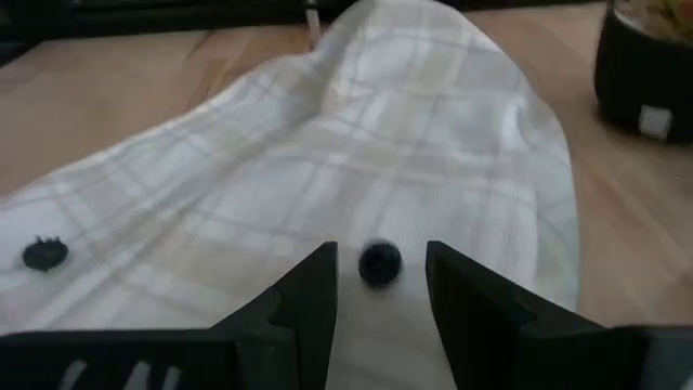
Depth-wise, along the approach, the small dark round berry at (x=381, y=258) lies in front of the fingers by 0.006 m.
